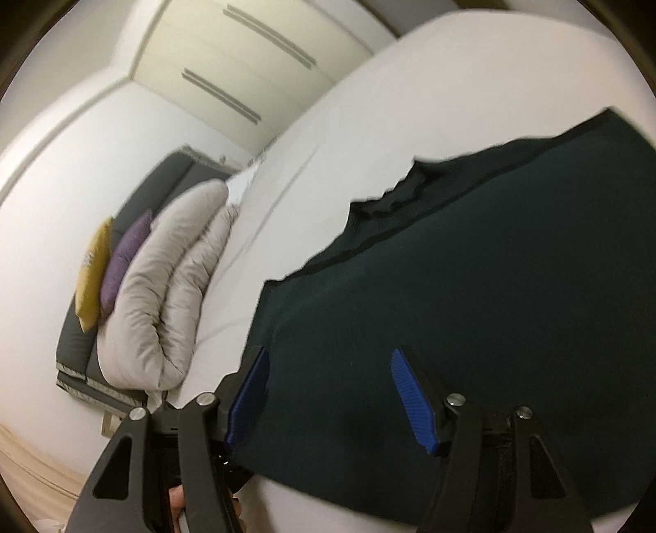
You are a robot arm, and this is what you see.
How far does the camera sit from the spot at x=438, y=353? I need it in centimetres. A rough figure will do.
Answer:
13 cm
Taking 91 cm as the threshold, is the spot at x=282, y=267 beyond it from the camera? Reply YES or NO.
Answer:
NO
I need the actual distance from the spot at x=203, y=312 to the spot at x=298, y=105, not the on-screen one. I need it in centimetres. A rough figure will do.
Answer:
203 cm
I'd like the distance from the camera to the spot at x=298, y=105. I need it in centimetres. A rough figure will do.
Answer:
184 cm
